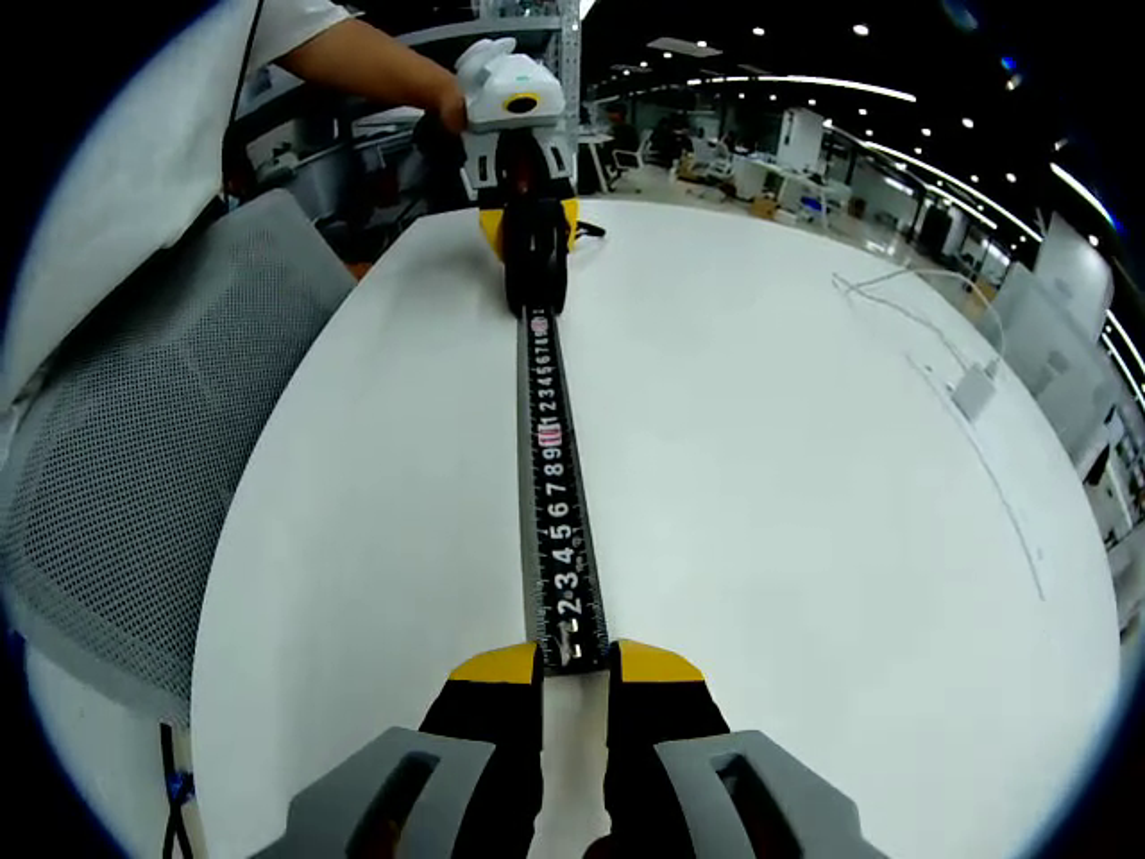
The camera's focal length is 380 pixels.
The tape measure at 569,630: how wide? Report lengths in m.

0.027 meters

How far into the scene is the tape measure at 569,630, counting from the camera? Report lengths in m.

0.117 meters

